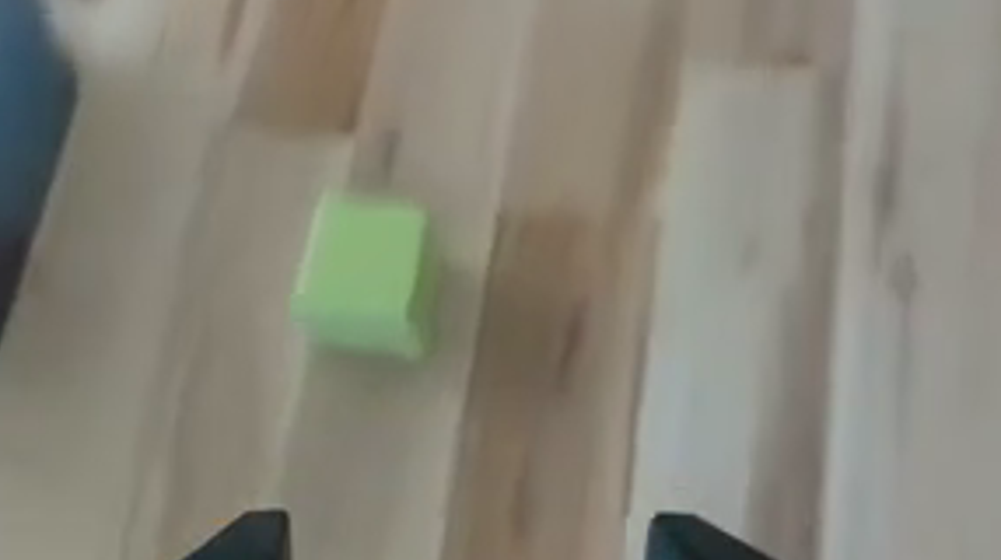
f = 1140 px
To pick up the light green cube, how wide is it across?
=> 32 mm
